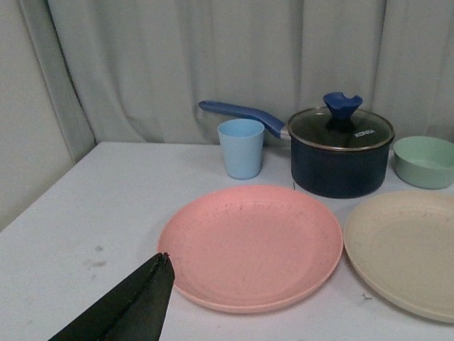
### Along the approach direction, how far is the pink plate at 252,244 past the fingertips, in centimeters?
30.3

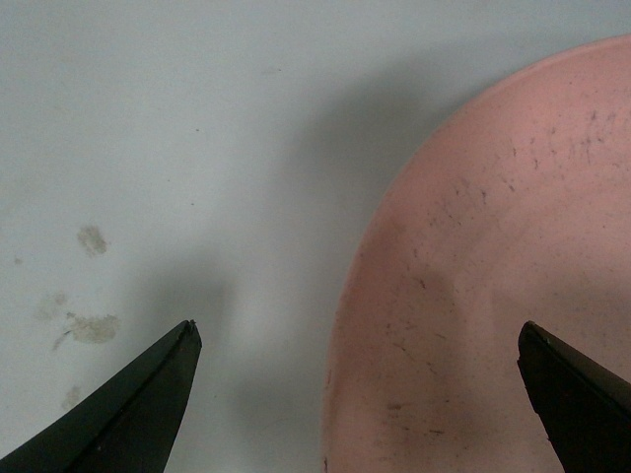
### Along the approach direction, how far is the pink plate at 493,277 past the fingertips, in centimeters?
1.9

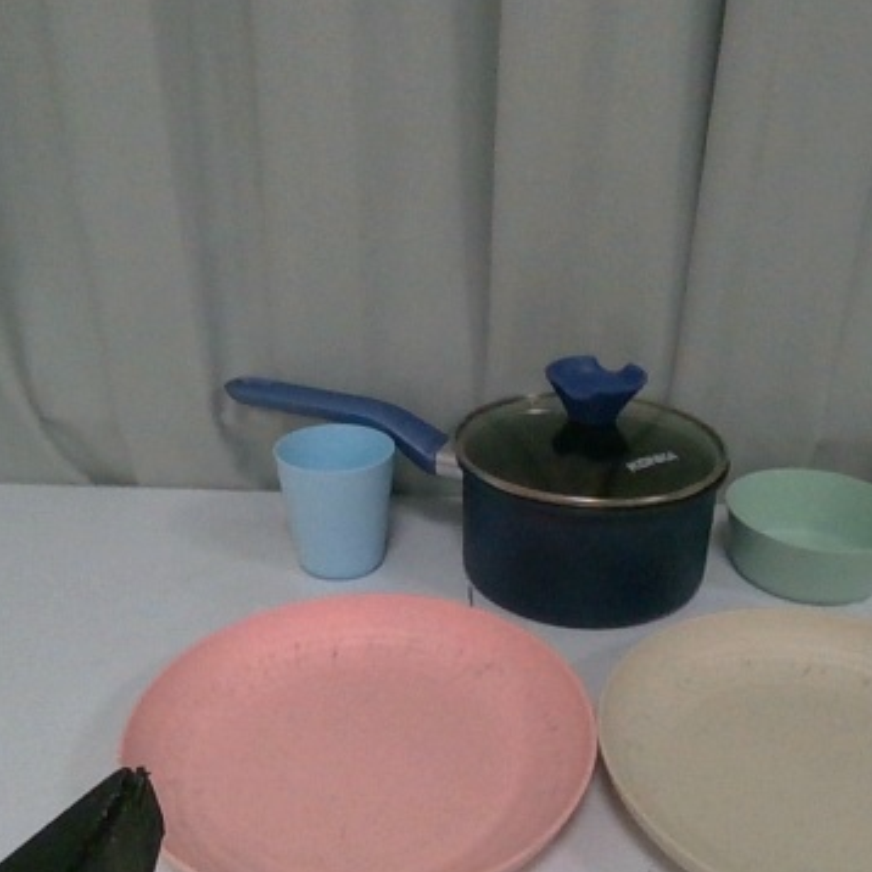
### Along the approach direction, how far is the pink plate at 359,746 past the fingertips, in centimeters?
30.3

